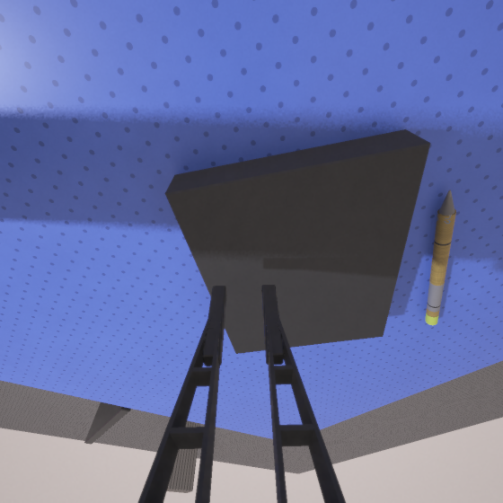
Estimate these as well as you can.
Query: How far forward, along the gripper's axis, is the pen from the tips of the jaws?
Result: Approximately 3.9 cm.
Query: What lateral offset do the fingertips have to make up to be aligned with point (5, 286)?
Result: 18.4 cm to the left.
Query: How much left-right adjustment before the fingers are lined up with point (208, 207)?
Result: Just about 1.7 cm to the left.
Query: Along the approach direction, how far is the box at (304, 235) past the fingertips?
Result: Estimated 2.2 cm.
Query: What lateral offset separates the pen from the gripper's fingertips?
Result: 13.4 cm to the right to line up with the pen.
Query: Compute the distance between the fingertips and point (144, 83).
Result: Point (144, 83) is 10.8 cm away.
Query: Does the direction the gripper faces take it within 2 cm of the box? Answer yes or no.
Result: No
